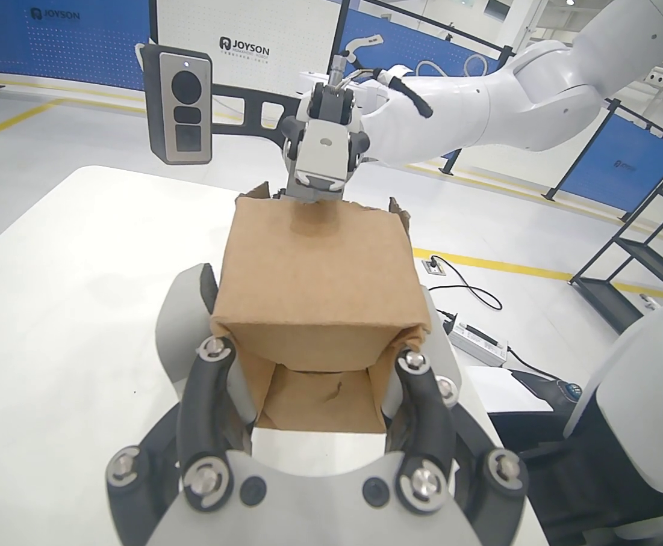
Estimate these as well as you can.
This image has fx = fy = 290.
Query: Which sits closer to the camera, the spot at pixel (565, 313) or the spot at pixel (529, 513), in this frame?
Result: the spot at pixel (529, 513)
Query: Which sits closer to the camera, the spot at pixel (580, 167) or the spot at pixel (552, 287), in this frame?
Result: the spot at pixel (552, 287)
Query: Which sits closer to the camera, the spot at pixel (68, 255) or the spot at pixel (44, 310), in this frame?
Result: the spot at pixel (44, 310)
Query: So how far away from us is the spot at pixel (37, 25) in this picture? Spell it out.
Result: one hundred ninety-six centimetres
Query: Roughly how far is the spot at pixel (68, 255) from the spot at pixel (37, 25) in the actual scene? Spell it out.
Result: three hundred twenty-three centimetres
